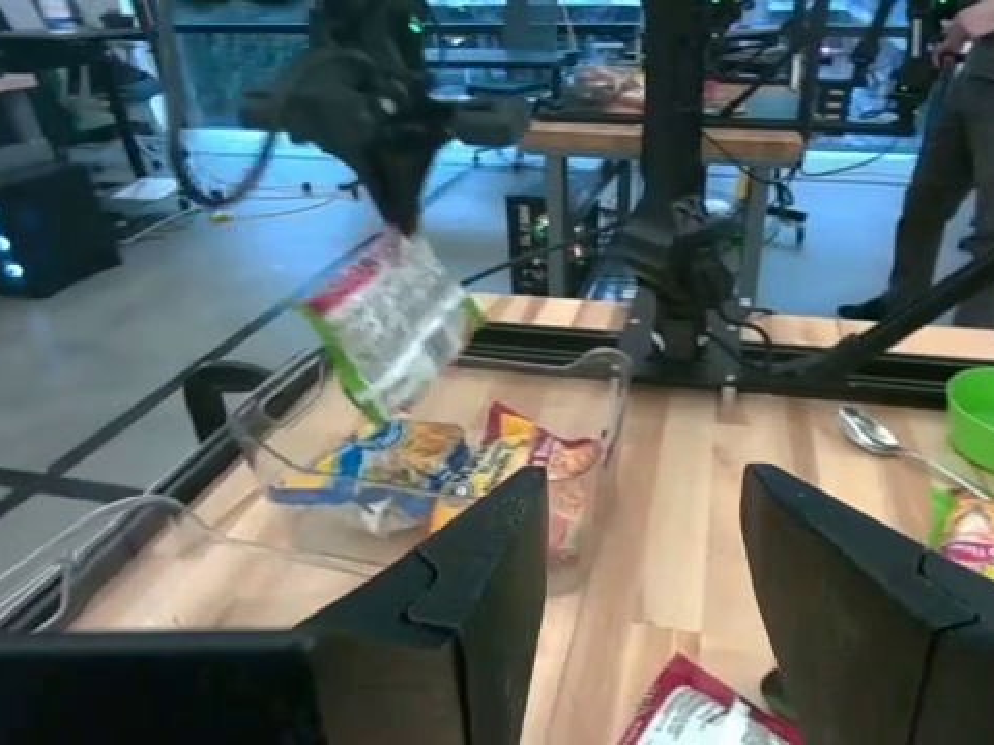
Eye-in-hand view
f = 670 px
Prompt: what sideways move puts the gripper in line with the packet at (388,328) in meters? No need to be exact. Number only. Count right as positive.
Response: -0.15

Prompt: am i left of the bin at (425,460)
Response: no

